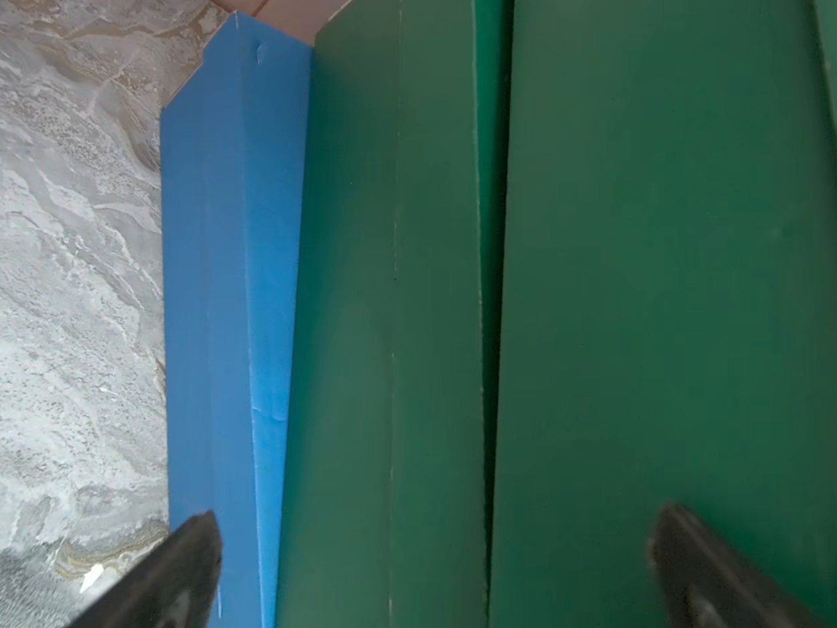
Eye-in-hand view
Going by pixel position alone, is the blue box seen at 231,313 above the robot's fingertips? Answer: Yes.
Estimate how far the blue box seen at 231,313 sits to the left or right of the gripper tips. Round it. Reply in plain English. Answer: That's 4 inches to the left.
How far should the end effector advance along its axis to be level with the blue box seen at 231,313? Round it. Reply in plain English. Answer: The blue box seen at 231,313 is 5 inches ahead.
